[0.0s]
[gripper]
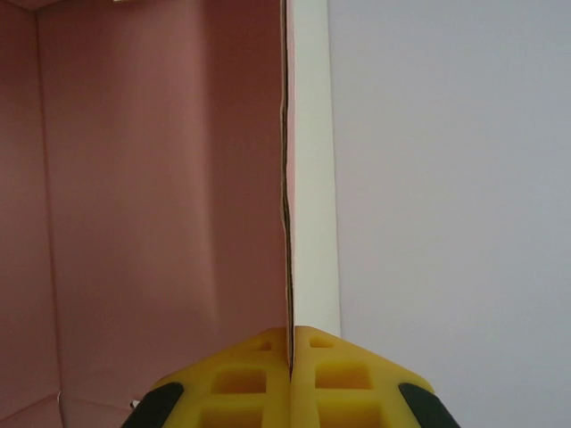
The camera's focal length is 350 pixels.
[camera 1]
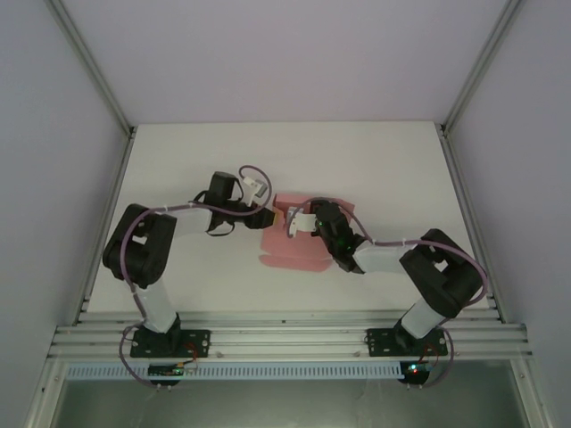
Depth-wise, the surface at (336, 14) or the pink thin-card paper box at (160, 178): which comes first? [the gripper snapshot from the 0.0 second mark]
The pink thin-card paper box at (160, 178)
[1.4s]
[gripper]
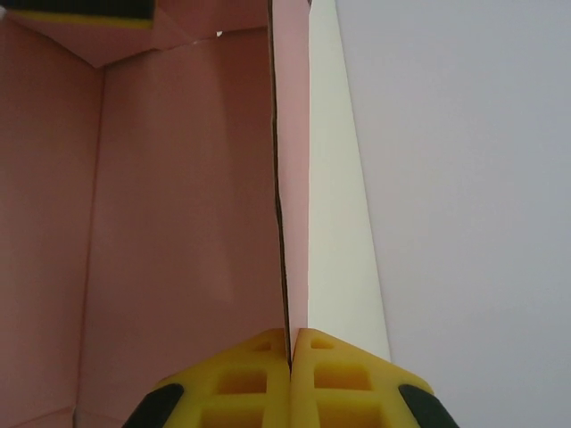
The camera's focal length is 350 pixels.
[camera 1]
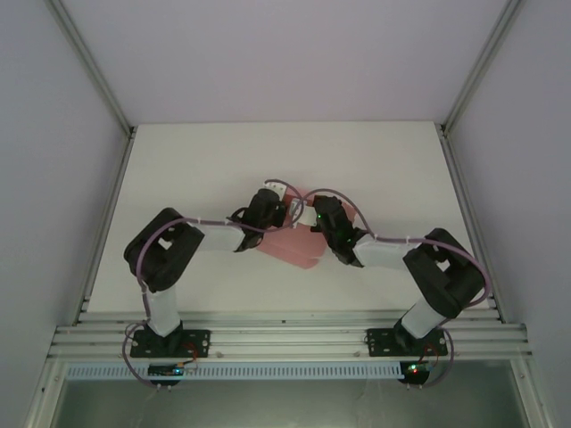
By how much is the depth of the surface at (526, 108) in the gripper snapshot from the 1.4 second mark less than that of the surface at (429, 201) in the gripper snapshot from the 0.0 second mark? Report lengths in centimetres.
8.3 cm
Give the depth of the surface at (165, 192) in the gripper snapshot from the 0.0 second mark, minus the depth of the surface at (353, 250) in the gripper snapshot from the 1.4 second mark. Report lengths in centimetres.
-29.8 cm
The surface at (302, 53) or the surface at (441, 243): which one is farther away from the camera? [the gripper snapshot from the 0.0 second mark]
The surface at (441, 243)
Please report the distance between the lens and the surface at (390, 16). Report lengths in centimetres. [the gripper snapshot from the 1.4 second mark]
41.8 cm
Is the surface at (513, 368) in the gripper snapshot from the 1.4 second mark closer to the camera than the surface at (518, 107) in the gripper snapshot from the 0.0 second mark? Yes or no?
No
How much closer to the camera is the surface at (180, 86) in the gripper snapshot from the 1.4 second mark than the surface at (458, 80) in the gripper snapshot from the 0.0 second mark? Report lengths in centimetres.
26.8 cm
